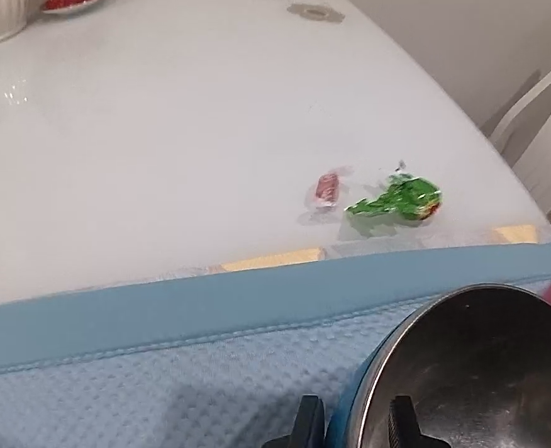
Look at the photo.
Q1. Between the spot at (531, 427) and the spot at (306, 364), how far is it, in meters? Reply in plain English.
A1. About 0.103 m, straight-line.

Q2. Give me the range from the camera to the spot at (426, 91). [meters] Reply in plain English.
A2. Somewhere near 0.378 m.

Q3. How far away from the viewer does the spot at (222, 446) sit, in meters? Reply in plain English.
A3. Maybe 0.131 m.

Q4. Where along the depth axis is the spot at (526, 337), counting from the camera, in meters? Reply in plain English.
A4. 0.123 m or so.

